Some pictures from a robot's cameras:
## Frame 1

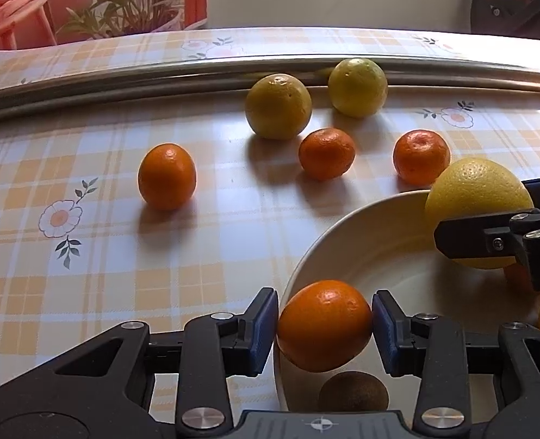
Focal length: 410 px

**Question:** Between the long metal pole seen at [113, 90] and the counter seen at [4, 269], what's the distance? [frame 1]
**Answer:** 16.7 cm.

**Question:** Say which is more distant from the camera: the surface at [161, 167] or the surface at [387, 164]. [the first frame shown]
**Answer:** The surface at [387, 164].

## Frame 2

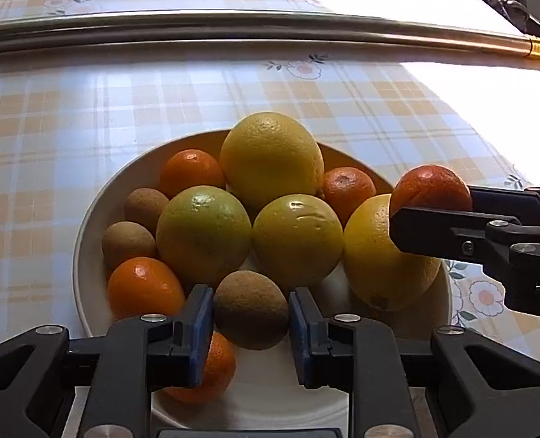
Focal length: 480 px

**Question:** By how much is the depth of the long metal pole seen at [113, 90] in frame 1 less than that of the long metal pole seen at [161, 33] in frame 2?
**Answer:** 7.8 cm.

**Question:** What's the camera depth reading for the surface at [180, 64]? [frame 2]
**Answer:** 37.7 cm.

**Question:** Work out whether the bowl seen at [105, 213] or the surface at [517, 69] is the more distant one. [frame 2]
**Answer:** The surface at [517, 69].

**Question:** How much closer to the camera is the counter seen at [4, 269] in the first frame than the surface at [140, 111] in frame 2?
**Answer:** 12.3 cm.

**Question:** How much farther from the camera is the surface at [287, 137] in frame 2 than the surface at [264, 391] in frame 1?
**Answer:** 8.2 cm.

